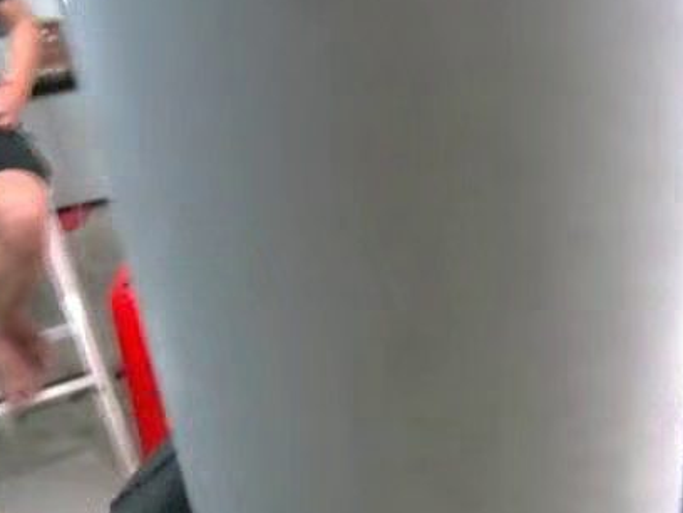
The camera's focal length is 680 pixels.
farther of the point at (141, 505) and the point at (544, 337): The point at (141, 505).
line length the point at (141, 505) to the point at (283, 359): 3 centimeters.
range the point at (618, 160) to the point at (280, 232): 2 centimeters.
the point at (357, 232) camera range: 4 centimeters.
